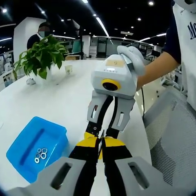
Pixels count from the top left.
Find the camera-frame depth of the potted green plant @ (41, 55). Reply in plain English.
Roughly 33.9cm from the viewpoint.
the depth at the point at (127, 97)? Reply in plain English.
14.5cm.
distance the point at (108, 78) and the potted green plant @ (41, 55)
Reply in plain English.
Around 43.2cm, point to point.
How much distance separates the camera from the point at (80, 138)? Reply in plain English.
Somewhere near 22.5cm.
